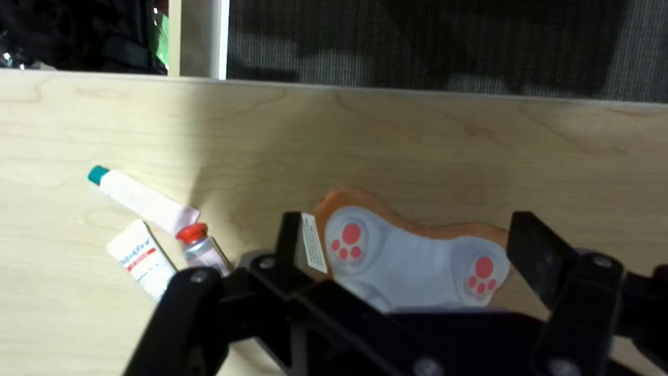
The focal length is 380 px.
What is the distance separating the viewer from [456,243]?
0.190 metres

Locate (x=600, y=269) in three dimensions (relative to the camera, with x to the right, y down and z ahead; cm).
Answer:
(7.8, 2.4, 11.3)

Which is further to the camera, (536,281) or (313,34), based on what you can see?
(313,34)

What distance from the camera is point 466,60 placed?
3.034ft

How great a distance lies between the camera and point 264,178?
0.793 feet

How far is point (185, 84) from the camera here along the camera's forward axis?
0.777 feet

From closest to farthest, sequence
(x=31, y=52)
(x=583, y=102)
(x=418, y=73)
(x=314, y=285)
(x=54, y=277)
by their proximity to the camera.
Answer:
(x=314, y=285) < (x=583, y=102) < (x=54, y=277) < (x=31, y=52) < (x=418, y=73)

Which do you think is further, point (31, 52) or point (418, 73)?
point (418, 73)

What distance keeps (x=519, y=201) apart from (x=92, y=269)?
287 millimetres

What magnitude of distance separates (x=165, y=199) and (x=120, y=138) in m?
0.049

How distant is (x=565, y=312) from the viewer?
88 millimetres

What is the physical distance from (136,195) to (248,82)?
4.03 inches

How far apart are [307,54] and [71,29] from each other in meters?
0.662

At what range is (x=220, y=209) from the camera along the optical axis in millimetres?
249

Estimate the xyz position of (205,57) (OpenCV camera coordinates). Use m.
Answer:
(-0.135, -0.137, 0.398)

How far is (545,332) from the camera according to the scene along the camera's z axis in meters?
0.078

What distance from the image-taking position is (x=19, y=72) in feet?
0.825

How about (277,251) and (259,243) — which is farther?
(259,243)

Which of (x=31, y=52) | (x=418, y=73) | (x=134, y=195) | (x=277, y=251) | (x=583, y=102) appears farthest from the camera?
(x=418, y=73)

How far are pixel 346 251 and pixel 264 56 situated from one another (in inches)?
35.82

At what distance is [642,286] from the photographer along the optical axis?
0.372ft

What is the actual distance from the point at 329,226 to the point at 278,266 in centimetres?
8.8

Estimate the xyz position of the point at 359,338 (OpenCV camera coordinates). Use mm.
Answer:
(5, 31, 79)
